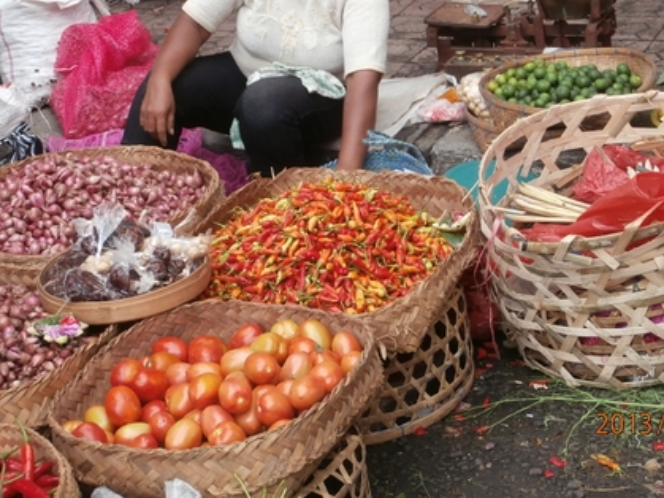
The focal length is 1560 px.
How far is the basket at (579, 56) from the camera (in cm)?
333.0
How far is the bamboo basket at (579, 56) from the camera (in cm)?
333.0
